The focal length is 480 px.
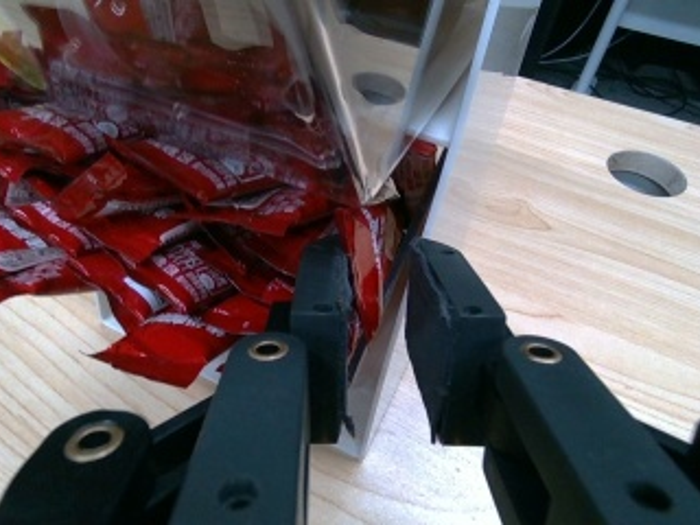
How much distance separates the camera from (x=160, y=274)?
0.380 feet

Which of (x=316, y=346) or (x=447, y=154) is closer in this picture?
(x=316, y=346)

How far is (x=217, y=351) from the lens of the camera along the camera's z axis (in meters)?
0.113

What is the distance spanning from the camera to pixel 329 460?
0.610ft

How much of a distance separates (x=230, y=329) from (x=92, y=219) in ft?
0.140

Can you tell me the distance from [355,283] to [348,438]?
11.1cm

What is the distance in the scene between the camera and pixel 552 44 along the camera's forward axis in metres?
1.629

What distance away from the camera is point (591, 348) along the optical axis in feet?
0.740

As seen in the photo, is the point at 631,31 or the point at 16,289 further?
the point at 631,31

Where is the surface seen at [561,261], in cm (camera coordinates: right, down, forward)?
(11.5, -0.1, 26.2)

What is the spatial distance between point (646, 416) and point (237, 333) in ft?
0.602

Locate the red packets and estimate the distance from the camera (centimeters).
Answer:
[117,187], 10.2 centimeters

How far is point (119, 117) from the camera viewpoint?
0.104 meters

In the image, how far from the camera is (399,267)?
4.57 inches

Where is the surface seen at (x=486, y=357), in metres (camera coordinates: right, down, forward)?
(0.022, 0.015, 0.078)

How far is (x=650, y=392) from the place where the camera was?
0.695ft

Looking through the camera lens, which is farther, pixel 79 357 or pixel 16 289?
pixel 79 357

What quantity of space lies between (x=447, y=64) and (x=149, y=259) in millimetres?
84
